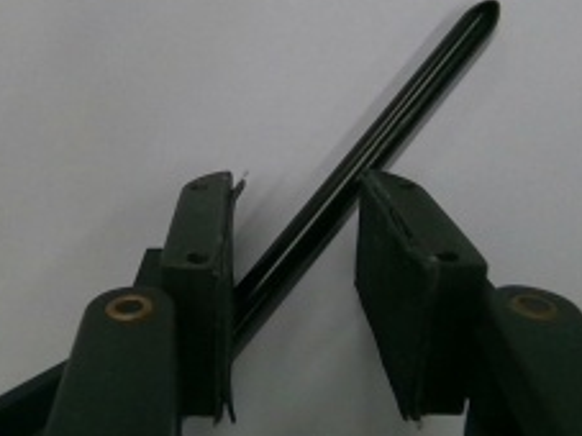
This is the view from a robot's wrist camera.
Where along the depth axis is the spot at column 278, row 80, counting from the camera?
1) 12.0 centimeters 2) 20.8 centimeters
1
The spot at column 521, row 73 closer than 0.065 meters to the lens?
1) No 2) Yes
1
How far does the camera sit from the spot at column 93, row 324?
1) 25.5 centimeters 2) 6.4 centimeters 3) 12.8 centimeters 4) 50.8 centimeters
2
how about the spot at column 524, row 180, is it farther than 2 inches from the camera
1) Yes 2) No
1
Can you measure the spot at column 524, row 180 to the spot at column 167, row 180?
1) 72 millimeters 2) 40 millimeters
1
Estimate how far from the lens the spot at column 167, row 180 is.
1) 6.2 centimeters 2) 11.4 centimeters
2
